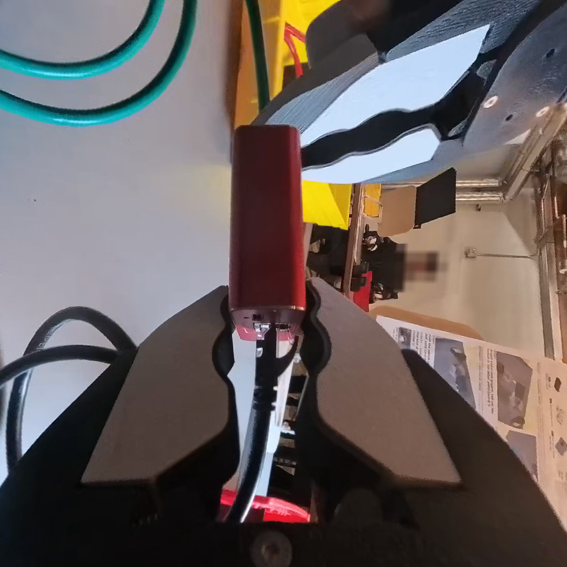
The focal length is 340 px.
Looking at the surface at (537, 491) and the surface at (379, 23), the one further back is the surface at (379, 23).
The z-distance from the camera to the surface at (65, 119) is 14.2 cm.
From the viewpoint of this photo, the surface at (89, 432) is 6.7 cm away.
The image puts the surface at (227, 318) at a depth of 10.7 cm.
The camera sees the surface at (282, 28) at a depth of 35.7 cm.
Measured from the camera, the surface at (186, 41) is 16.9 cm away.
